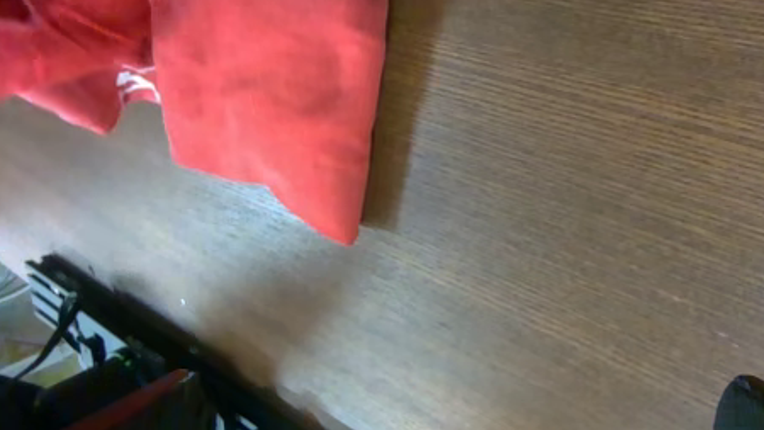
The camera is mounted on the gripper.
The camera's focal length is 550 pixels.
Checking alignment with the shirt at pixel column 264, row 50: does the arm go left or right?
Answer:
Left.
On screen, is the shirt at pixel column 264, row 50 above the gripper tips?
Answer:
Yes.
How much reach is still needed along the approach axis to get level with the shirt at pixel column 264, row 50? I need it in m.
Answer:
0.185 m.
